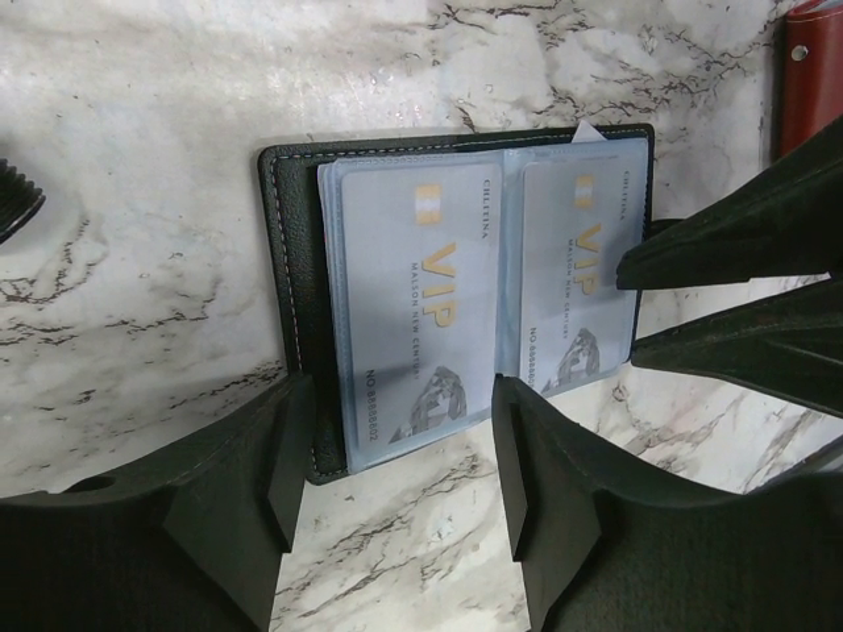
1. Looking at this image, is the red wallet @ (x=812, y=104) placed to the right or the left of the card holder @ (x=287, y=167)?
right
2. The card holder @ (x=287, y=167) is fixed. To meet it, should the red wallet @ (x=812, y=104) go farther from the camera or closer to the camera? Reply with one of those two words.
closer
